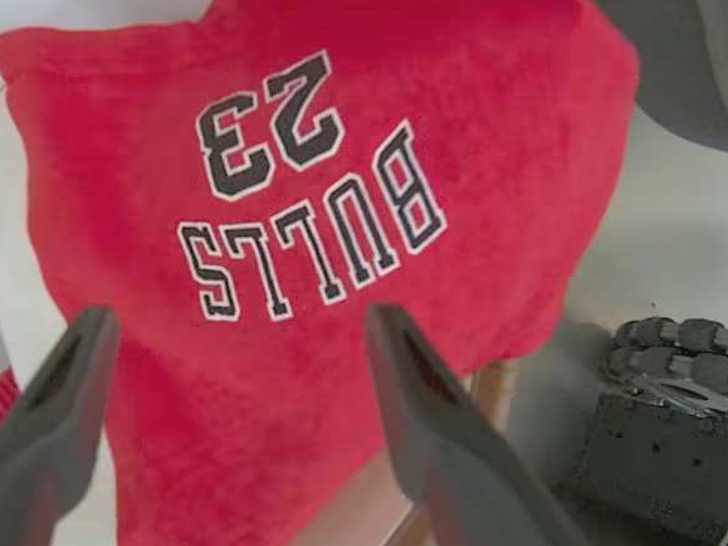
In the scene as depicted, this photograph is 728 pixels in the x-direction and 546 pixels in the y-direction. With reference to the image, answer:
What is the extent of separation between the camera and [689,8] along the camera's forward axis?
1.074 feet

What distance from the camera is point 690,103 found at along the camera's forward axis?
1.224 feet

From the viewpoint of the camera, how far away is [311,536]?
16.8cm

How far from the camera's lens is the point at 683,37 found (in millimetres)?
341

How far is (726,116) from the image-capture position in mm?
368

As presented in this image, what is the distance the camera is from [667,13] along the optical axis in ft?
1.11
